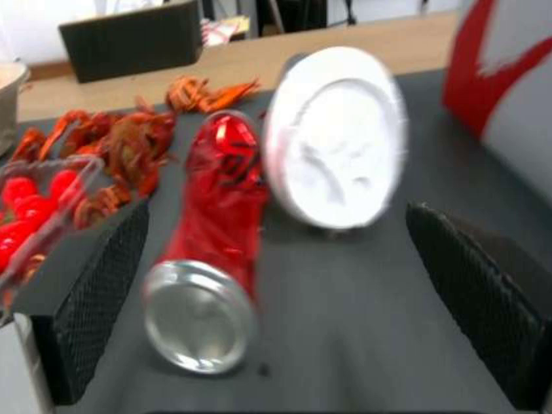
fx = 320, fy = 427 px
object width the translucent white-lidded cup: 8.9 cm.
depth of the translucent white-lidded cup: 19.2 cm.
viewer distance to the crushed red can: 13.6 cm.
